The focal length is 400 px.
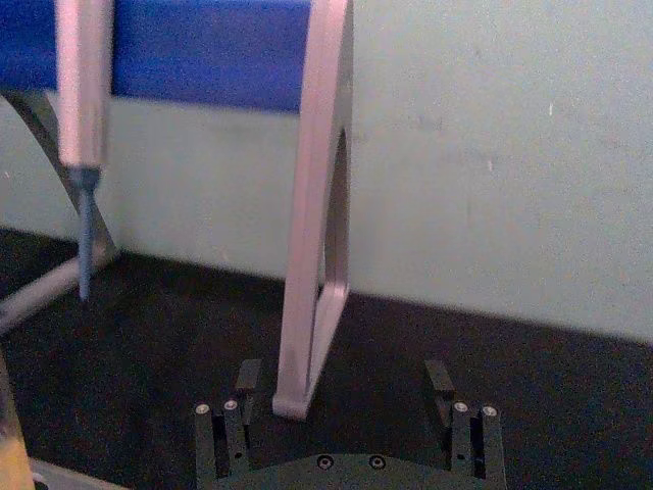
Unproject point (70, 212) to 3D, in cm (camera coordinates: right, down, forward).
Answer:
(-31.4, -4.0, 49.4)

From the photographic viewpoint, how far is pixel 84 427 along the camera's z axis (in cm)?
27.9

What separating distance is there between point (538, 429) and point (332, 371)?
0.158 m

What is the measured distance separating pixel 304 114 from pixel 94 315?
291mm

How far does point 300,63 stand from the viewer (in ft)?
0.781

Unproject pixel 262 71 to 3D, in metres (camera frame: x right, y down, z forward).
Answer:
(-0.038, -0.106, 0.245)

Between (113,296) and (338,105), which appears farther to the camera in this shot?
(113,296)

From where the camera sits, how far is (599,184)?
1.113 ft

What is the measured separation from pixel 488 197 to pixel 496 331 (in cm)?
12.8

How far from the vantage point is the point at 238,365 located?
0.334m

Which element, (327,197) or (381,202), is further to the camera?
(381,202)

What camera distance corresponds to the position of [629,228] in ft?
1.143

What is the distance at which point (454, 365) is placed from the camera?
0.342 metres

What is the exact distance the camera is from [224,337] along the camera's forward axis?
36.5cm

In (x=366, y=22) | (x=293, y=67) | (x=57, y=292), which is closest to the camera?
(x=293, y=67)

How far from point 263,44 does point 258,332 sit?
242 millimetres

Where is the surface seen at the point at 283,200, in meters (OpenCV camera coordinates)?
(-0.043, -0.047, 0.420)

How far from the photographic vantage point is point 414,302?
16.49 inches

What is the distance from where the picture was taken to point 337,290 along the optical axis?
0.405 meters

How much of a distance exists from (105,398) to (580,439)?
1.144 ft

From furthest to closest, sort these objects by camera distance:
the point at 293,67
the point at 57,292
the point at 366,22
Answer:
the point at 57,292 → the point at 366,22 → the point at 293,67

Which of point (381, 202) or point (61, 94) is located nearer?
point (61, 94)

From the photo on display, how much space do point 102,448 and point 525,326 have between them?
37.3cm
